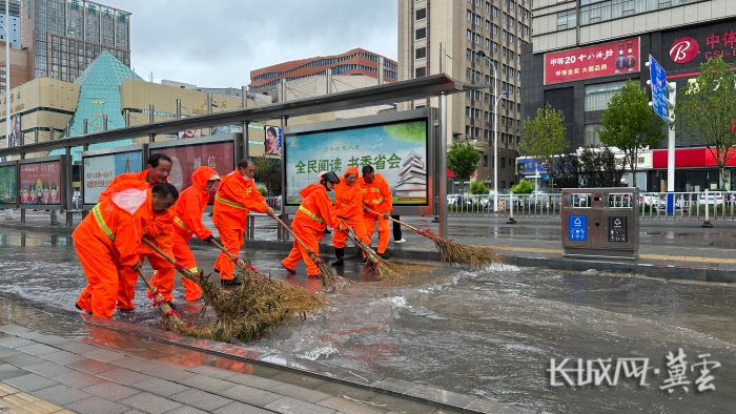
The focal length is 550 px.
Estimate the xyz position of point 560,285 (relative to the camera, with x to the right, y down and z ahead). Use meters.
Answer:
(2.46, 1.00, 7.00)

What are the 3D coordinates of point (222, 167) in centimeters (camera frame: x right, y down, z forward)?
(-343, -93, 1292)

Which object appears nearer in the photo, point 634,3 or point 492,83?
point 634,3

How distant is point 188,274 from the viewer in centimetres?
514

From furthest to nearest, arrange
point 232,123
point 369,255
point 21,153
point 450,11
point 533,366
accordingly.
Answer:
point 450,11, point 21,153, point 232,123, point 369,255, point 533,366

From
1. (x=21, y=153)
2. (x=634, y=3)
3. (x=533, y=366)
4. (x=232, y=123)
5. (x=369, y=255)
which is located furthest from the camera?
(x=634, y=3)

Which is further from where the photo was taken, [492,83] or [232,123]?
[492,83]

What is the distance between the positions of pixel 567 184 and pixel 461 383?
25477 mm

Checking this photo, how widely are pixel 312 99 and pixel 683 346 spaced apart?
27.4 feet

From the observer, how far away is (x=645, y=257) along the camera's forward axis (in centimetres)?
874

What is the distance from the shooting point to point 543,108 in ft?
145

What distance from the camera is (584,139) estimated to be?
4266cm

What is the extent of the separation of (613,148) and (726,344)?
41.0 m

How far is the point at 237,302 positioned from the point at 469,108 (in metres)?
64.9

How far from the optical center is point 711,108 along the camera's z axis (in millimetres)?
24031

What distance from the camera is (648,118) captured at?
30750 millimetres

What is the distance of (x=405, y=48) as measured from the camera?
6669cm

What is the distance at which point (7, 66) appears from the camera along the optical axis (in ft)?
96.7

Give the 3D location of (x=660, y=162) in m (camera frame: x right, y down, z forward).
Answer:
(20.13, -3.07, 37.69)

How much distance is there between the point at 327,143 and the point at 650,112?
25.9 m

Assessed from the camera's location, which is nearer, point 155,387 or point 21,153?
point 155,387

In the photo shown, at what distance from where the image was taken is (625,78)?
40000 mm

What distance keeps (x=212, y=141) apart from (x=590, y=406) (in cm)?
1149
